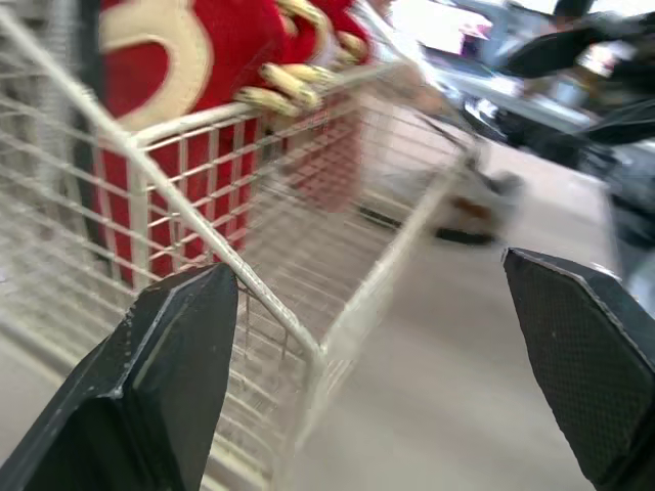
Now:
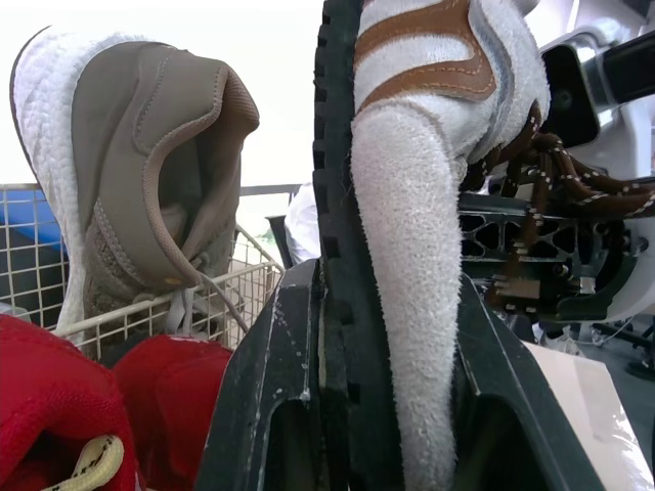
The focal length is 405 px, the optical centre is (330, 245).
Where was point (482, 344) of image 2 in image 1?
on the gripper
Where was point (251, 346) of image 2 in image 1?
on the gripper
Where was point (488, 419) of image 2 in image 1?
on the gripper
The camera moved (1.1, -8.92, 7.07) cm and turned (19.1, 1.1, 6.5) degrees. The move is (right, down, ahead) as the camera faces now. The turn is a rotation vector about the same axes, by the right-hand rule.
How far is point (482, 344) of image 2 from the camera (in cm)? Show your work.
Match in image 1: it moves with the camera, so can't triangulate
Depth ≈ 6.3 cm
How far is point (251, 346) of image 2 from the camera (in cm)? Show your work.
Match in image 1: it moves with the camera, so can't triangulate
Depth ≈ 6.6 cm
